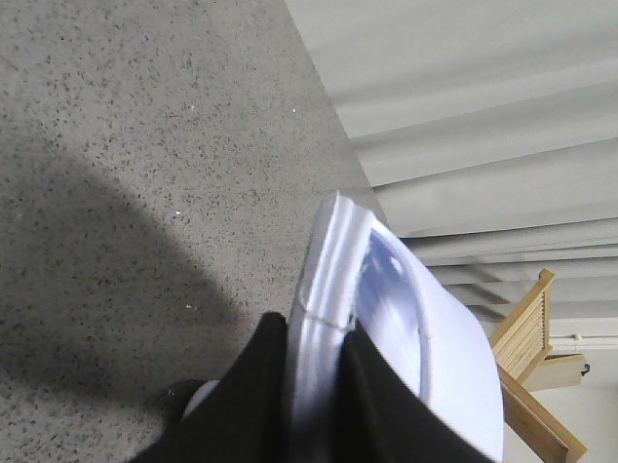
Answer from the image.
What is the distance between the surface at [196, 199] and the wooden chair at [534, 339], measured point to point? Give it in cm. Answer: 99.2 cm
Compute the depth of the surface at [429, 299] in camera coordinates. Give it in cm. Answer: 14.5 cm
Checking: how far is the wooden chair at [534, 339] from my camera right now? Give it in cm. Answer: 109.4 cm
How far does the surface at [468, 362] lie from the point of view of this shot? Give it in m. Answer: 0.147 m
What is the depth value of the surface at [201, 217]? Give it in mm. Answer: 340 mm
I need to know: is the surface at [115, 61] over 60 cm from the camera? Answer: no
